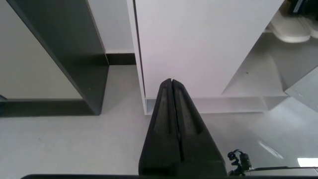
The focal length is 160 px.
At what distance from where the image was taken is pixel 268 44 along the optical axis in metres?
0.544

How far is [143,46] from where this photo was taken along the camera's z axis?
30.0cm

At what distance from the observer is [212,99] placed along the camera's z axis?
57.3 centimetres

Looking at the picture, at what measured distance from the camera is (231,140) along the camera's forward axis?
53.3 cm

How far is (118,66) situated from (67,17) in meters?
0.330

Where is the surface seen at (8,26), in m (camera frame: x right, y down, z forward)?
(-0.238, -0.104, 0.259)

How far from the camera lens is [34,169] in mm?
483

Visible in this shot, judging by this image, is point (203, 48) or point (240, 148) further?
point (240, 148)

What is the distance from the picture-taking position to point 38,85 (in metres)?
0.397

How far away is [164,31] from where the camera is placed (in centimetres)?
27.5

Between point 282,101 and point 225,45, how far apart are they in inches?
13.83

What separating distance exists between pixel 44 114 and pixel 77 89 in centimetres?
23.9

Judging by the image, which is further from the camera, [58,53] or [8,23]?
[58,53]

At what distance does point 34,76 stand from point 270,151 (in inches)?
27.38

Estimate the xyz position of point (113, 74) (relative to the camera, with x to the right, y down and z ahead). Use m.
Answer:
(-0.179, -0.071, 0.661)

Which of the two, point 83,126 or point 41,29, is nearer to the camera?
point 41,29

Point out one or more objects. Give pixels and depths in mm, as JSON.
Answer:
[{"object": "floor", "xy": [74, 144], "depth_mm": 518}]

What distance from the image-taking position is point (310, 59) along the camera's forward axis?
1.283 ft
